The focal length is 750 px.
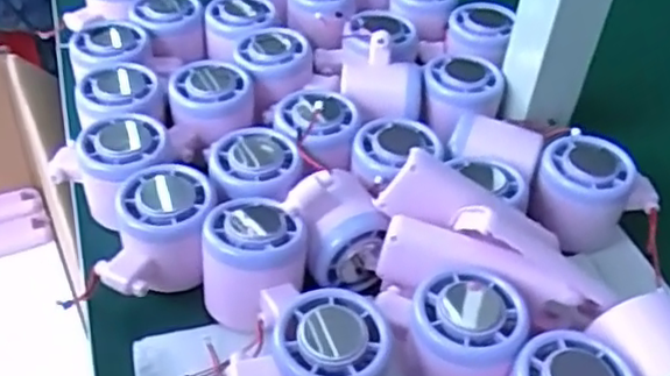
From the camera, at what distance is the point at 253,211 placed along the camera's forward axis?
0.417m

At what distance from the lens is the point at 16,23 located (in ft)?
3.747

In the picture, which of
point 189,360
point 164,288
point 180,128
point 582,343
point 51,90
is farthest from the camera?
point 51,90

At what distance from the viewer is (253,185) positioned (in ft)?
1.397

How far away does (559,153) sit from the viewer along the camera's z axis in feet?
1.541

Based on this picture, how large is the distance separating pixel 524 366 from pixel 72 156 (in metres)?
0.284

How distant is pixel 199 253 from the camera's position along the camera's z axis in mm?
414

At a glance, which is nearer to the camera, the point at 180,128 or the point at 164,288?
the point at 164,288

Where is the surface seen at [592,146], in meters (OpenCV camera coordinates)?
(0.163, -0.027, 0.478)

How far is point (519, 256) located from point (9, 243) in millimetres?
605

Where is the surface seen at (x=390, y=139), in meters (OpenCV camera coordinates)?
(0.035, -0.031, 0.472)

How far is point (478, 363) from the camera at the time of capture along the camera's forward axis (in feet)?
1.141

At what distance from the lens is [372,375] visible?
0.336 m

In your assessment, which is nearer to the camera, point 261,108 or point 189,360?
point 189,360

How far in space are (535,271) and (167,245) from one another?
19.5 cm

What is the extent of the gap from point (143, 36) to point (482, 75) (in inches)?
9.53

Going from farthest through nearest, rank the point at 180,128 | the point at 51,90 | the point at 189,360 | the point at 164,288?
the point at 51,90, the point at 180,128, the point at 164,288, the point at 189,360

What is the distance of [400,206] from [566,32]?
16.6cm

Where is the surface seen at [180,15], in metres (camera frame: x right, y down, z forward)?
(-0.117, -0.130, 0.566)

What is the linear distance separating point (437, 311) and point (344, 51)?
0.252 metres

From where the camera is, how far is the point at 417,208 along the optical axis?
1.345 ft

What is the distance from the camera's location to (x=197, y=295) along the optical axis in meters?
0.438
